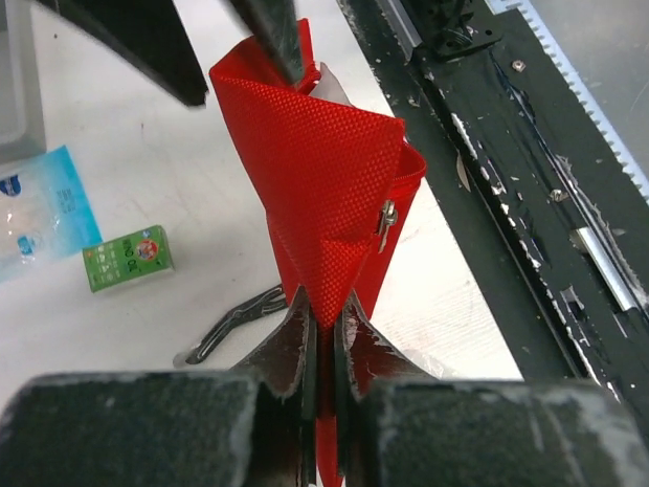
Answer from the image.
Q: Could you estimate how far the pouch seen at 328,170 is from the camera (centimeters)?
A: 9.4 centimeters
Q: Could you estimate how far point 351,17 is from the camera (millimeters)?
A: 399 millimeters
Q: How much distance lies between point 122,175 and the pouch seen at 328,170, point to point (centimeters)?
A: 29.4 centimeters
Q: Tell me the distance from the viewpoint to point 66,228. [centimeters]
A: 31.8 centimeters
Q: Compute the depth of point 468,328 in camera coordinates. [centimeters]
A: 30.0 centimeters
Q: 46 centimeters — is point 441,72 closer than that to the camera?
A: Yes
